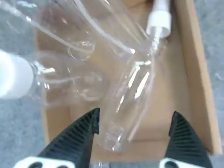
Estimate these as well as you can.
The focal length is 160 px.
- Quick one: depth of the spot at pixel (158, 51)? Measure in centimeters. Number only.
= 17.0
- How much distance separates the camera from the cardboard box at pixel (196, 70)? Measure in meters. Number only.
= 0.132
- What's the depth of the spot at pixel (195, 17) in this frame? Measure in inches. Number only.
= 5.0
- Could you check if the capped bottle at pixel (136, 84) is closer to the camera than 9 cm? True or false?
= false
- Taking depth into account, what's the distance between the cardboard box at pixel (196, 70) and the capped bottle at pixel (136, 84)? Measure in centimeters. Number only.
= 6.4
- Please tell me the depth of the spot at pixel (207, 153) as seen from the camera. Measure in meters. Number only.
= 0.082
